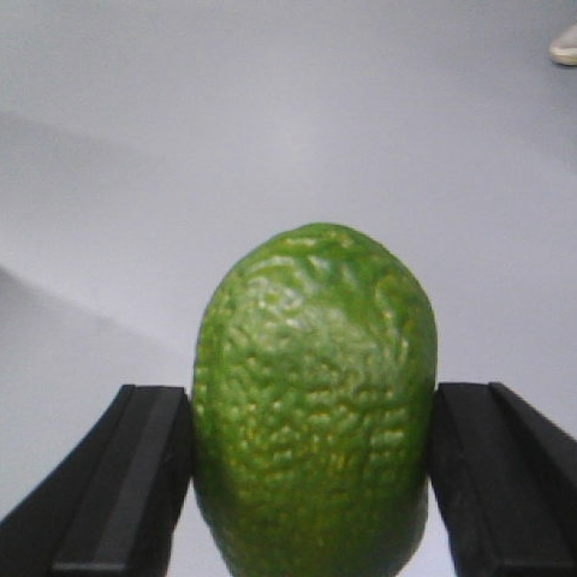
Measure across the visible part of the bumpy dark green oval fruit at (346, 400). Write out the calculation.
Real size ≈ 4.6 cm
Opposite edges: (192, 400), (430, 400)
Size in the image = 430 - 192 = 238 px
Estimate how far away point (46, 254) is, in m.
1.624
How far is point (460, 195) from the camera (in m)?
1.426
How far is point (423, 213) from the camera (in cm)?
142.2
